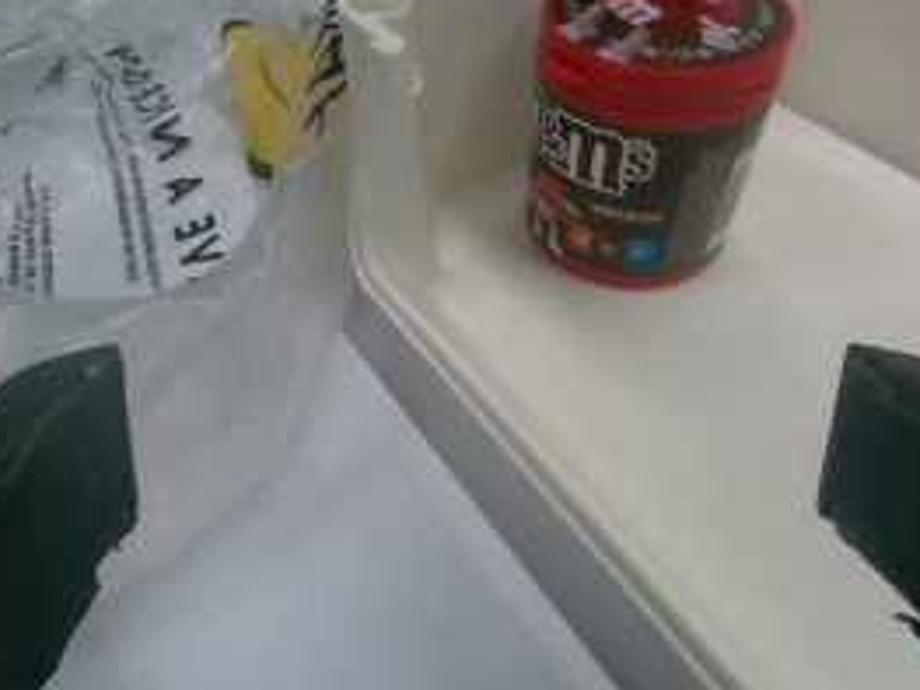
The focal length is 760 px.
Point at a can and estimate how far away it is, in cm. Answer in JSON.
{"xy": [666, 26], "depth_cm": 18.7}
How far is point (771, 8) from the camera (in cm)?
19.3
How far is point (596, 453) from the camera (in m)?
0.195
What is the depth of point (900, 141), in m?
0.266
